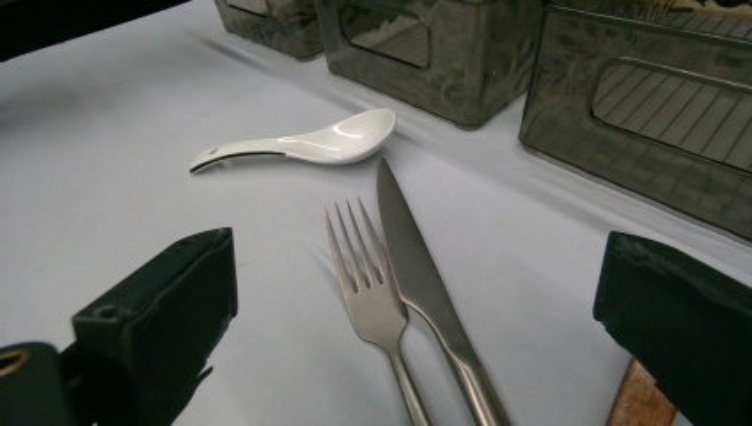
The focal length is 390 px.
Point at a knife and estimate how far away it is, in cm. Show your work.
Location: (421, 288)
Opposite edges: (412, 307), (446, 291)
Size in the image = √((446 − 412)² + (307 − 291)²) = 38 px
Real size ≈ 1.6 cm
Distance from the camera = focal length × real size ÷ size in the image = 390 × 1.6 ÷ 38 = 16.4 cm
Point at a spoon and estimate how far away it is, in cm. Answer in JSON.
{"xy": [341, 144], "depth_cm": 22.6}
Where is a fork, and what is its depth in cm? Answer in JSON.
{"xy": [376, 311], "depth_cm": 15.9}
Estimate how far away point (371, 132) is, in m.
0.222
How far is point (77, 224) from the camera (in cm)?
22.5
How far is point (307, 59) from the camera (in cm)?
33.8
